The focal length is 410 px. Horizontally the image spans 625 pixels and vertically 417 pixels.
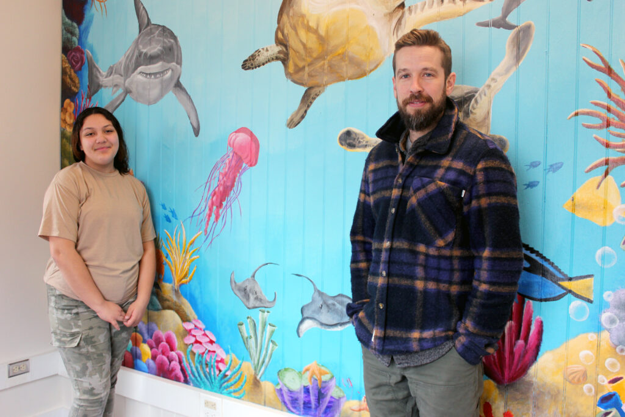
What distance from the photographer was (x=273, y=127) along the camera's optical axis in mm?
1772

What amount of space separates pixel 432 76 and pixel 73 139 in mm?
1602

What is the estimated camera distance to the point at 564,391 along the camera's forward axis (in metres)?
1.29

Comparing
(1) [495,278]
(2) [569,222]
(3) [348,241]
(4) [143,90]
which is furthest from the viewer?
(4) [143,90]

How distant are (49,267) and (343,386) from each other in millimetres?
1432

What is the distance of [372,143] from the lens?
1553mm

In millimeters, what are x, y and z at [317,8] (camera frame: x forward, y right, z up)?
(1640, 21, 798)

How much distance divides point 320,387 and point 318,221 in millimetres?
675

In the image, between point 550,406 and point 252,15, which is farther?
point 252,15

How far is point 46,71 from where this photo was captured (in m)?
2.37

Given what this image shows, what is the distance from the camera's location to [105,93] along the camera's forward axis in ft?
7.45

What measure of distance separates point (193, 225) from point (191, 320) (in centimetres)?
47

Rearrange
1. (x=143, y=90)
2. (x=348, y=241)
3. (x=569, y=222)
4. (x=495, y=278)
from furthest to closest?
(x=143, y=90), (x=348, y=241), (x=569, y=222), (x=495, y=278)

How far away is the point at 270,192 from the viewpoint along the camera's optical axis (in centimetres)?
179

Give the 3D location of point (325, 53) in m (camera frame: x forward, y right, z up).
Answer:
(1.63, 0.05, 0.62)

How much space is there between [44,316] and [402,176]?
2268 mm

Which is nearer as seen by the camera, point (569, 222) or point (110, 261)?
point (569, 222)

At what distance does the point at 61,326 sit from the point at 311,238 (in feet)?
3.78

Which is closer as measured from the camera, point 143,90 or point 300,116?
point 300,116

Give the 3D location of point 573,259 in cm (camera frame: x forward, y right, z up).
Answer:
(127, 81, -16)

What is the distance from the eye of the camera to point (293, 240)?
68.2 inches

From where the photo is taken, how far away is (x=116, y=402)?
2.24m

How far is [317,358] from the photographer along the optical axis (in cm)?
168
